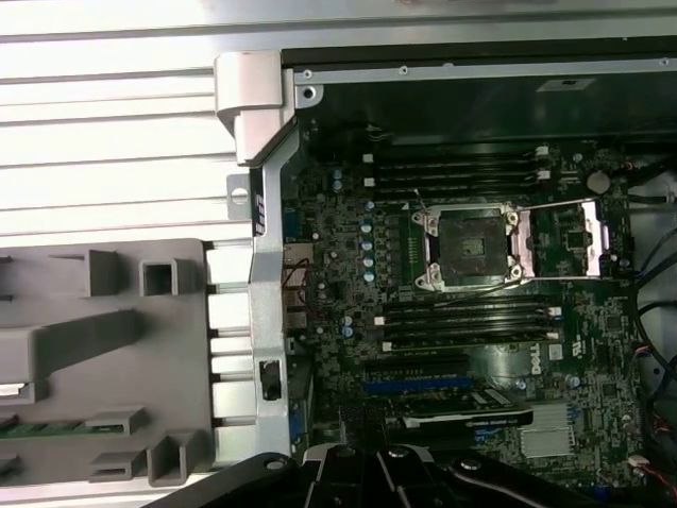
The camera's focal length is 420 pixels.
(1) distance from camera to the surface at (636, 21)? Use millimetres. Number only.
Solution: 400
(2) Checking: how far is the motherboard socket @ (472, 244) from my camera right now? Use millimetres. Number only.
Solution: 363
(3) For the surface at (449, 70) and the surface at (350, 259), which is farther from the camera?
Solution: surface at (350, 259)
